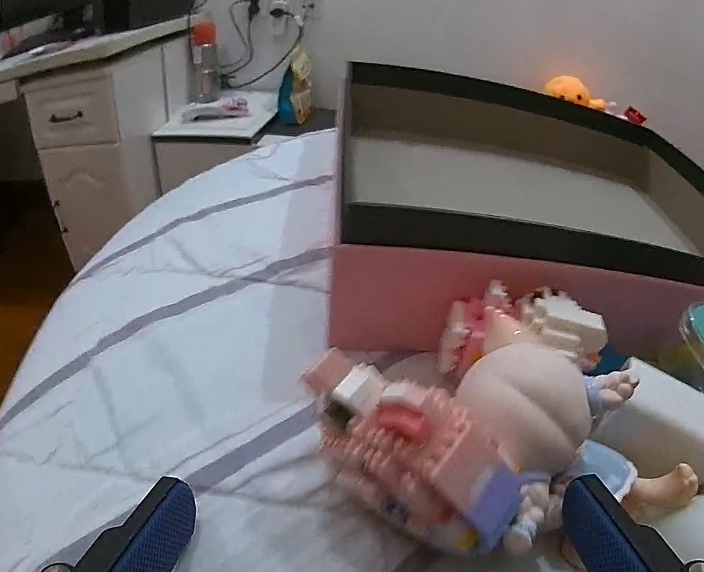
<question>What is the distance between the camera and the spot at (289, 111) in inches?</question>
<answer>46.6 in.</answer>
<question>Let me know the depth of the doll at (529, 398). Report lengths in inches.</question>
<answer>4.0 in.</answer>
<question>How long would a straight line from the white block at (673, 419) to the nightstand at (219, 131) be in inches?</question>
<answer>45.0 in.</answer>
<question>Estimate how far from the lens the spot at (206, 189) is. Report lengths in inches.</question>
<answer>9.8 in.</answer>
